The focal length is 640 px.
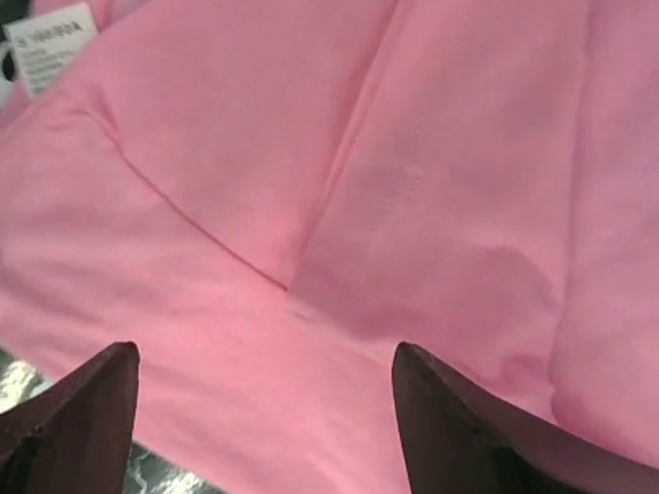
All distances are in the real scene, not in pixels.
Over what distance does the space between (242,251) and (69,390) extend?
114 millimetres

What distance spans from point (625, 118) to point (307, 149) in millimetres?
90

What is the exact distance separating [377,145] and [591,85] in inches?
2.37

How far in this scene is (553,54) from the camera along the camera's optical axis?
0.596 feet

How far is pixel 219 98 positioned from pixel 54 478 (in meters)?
0.137

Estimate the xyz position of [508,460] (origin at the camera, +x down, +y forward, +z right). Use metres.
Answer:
(0.027, 0.081, 0.022)

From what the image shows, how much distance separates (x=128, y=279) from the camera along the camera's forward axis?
0.740 ft

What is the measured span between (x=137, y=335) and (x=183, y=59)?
10.2 cm

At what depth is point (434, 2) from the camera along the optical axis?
0.181 meters

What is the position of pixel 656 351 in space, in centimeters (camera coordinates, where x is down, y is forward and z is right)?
(3.3, 20.7, 10.2)

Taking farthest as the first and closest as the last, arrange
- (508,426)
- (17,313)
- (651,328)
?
(17,313) > (651,328) > (508,426)

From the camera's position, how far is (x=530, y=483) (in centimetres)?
7.3

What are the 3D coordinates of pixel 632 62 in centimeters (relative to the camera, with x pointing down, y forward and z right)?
(-4.9, 18.0, 8.0)

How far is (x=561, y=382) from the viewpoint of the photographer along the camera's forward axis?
8.48 inches

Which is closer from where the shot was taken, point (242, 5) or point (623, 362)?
point (242, 5)

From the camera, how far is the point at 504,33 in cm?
18.1

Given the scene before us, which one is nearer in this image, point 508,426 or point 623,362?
point 508,426

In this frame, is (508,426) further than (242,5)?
No

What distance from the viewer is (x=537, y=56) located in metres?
0.182

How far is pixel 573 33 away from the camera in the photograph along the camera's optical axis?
0.588 ft

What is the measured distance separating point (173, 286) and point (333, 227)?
62 millimetres

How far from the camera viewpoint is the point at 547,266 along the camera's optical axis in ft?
0.664

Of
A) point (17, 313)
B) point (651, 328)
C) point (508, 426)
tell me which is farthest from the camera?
point (17, 313)
